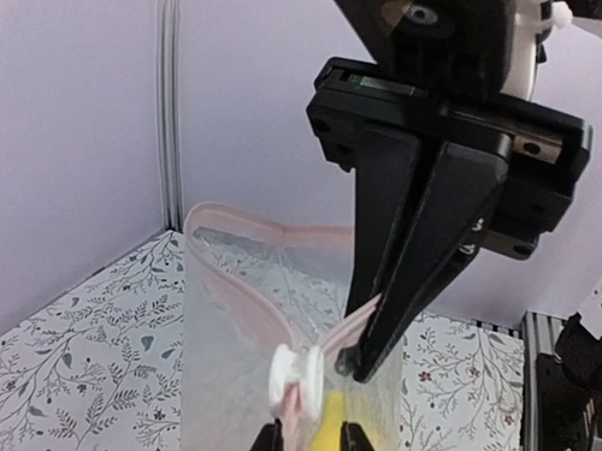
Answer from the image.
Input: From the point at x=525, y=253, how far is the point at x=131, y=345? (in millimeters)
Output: approximately 518 millimeters
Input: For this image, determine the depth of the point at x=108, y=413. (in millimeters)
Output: approximately 416 millimeters
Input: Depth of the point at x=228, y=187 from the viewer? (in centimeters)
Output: approximately 79.2 centimeters
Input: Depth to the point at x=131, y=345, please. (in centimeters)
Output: approximately 52.1 centimeters
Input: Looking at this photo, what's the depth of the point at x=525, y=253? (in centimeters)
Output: approximately 15.2 centimeters
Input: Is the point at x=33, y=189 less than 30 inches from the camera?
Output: yes
